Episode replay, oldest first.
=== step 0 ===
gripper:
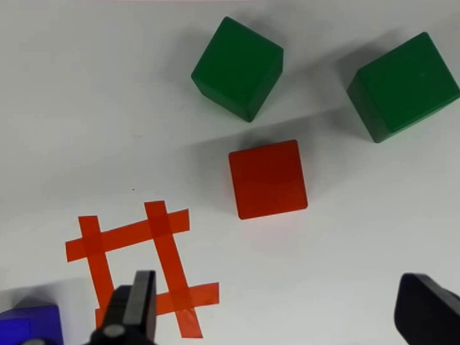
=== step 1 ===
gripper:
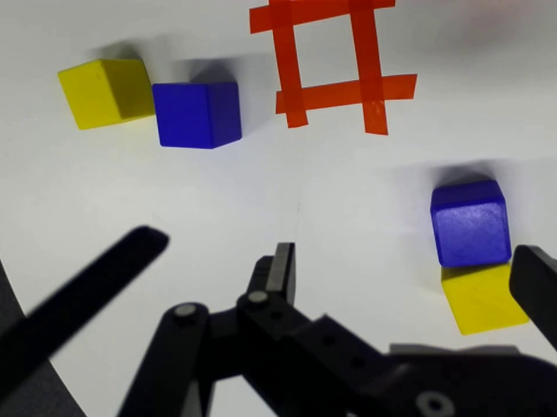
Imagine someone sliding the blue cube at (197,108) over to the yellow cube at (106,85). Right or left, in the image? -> Left
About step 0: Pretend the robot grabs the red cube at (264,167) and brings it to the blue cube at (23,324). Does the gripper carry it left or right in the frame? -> Left
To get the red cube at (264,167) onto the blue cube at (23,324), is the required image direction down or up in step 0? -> Down
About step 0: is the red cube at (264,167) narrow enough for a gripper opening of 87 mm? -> Yes
